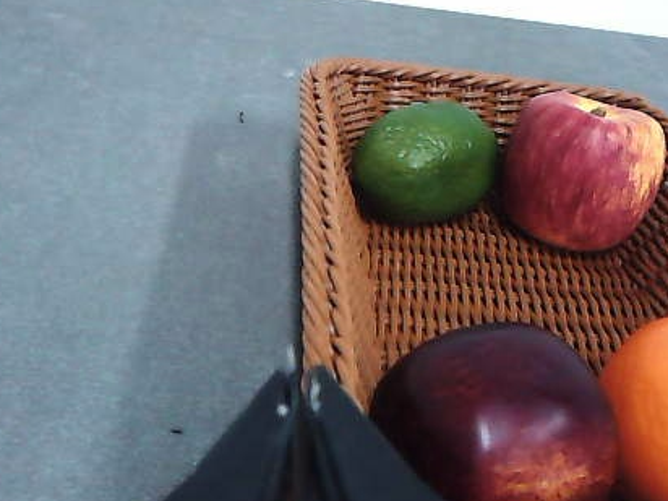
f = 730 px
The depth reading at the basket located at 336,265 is 24.3 cm.
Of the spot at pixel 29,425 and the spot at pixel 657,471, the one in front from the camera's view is the spot at pixel 657,471.
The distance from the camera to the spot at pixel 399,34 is 64.4 cm.
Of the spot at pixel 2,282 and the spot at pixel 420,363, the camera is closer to the spot at pixel 420,363.
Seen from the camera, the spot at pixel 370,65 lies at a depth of 39.6 cm.
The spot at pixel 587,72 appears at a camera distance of 63.4 cm.
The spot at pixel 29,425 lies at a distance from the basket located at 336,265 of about 11.9 cm.
